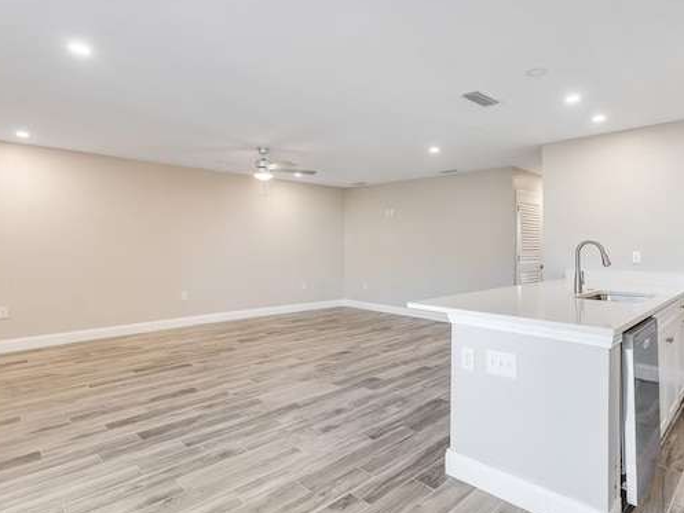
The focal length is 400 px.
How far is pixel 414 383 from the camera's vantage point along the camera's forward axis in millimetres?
3621

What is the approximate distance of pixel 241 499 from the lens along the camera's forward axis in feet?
6.71

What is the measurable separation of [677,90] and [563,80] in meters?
0.93

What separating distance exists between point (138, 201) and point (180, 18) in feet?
14.3

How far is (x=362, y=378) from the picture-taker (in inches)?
150

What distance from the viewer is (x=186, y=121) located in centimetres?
408

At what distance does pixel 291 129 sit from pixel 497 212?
3445mm

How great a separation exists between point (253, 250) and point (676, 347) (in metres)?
6.13

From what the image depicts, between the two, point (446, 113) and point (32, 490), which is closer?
point (32, 490)

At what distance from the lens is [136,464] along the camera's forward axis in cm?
245

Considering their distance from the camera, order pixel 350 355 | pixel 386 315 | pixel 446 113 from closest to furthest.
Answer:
pixel 446 113 < pixel 350 355 < pixel 386 315

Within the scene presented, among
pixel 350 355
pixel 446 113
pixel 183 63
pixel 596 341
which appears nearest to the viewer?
pixel 596 341

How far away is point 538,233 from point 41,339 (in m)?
7.20

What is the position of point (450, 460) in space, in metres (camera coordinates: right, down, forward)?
(0.61, 1.14, 2.14)

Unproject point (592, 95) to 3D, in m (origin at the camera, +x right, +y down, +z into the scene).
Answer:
(2.00, -1.28, 2.99)

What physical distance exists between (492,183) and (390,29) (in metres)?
4.31

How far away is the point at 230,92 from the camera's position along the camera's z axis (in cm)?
330

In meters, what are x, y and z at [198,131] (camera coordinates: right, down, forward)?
(-1.49, -1.33, 4.42)

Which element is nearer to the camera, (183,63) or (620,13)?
(620,13)

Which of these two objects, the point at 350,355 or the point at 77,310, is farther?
the point at 77,310

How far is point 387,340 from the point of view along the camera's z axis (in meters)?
5.31

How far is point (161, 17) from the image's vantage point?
2.26 metres

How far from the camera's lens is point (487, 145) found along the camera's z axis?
4.60 m
